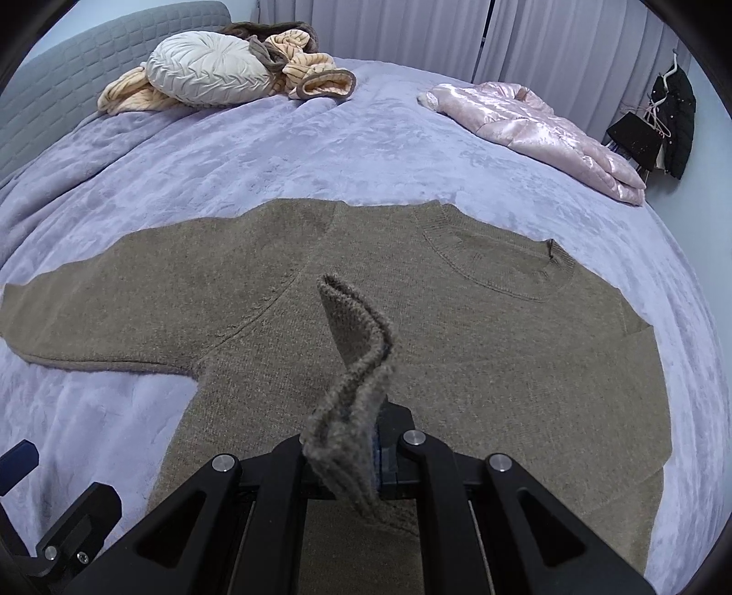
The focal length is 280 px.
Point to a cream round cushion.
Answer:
(206, 69)

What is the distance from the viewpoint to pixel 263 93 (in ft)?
1.559

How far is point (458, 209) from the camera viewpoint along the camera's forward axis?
0.847 ft

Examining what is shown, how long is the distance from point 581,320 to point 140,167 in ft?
2.017

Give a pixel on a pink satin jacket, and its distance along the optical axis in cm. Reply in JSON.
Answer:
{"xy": [540, 128], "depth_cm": 39.0}

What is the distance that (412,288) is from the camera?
0.202 m

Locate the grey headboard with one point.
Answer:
[60,87]

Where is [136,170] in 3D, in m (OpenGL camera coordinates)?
(-0.357, 0.229, -0.301)

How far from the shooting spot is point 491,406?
0.154m

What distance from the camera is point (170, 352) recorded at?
0.150 m

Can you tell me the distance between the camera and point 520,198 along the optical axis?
0.299 metres

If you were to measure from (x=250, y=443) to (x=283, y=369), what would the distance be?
0.048 m

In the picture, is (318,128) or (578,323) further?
(318,128)

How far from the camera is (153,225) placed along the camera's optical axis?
8.35 inches

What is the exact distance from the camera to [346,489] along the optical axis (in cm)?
6.2

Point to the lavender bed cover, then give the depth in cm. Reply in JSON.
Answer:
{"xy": [320, 151], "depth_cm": 31.3}

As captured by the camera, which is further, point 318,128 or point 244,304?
point 318,128

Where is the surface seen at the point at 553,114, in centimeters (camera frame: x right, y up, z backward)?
(76.0, 77.2, -68.6)

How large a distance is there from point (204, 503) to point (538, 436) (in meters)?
0.183

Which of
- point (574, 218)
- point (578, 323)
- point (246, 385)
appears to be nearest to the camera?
point (246, 385)

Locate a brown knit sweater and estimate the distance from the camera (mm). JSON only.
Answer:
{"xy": [481, 366], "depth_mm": 169}

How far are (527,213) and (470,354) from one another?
0.226 m
